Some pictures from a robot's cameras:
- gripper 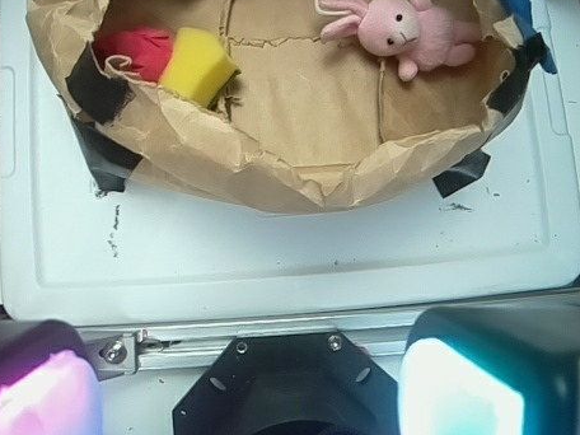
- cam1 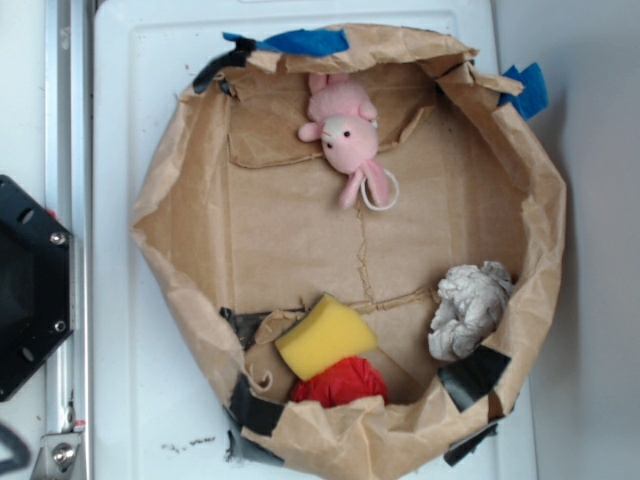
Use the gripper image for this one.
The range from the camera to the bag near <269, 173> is 0.169m.
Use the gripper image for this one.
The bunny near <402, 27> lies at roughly 0.259m from the camera.
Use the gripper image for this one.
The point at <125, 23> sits 0.288m from the camera.
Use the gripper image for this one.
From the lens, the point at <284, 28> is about 0.297m away.
